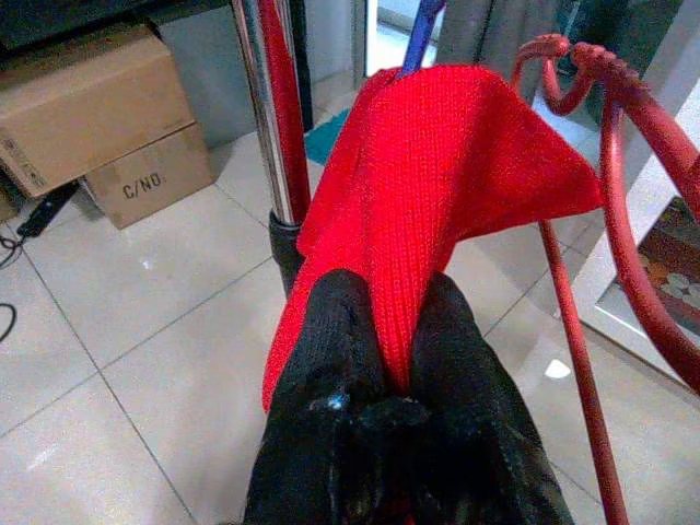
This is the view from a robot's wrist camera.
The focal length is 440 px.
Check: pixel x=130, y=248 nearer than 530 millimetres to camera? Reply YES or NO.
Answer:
NO
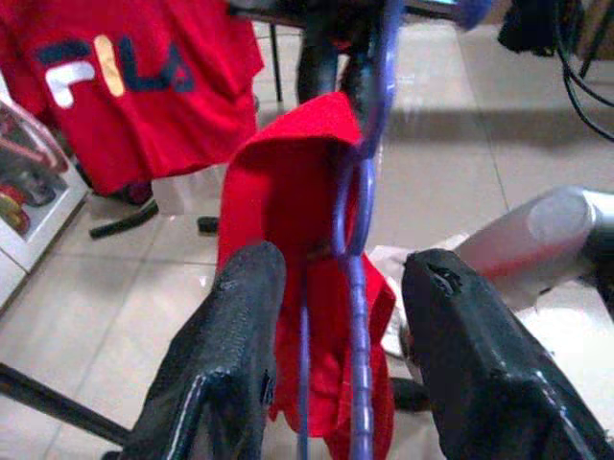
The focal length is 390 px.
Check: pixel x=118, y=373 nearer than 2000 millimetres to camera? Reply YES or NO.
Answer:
YES
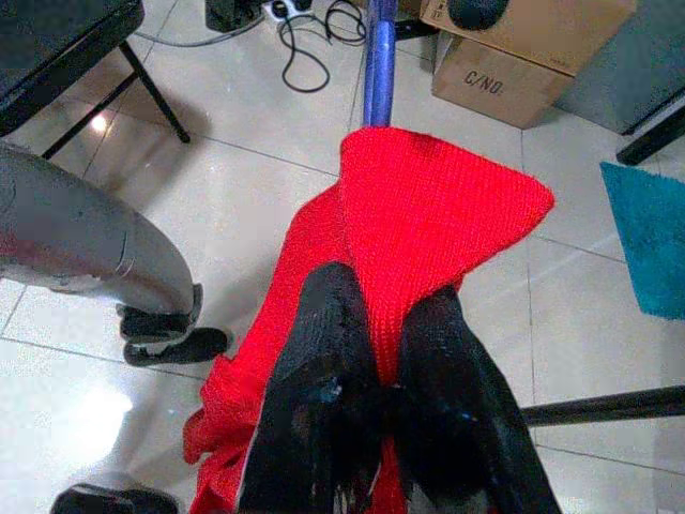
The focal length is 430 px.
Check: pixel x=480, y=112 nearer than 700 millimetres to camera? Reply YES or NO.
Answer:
NO
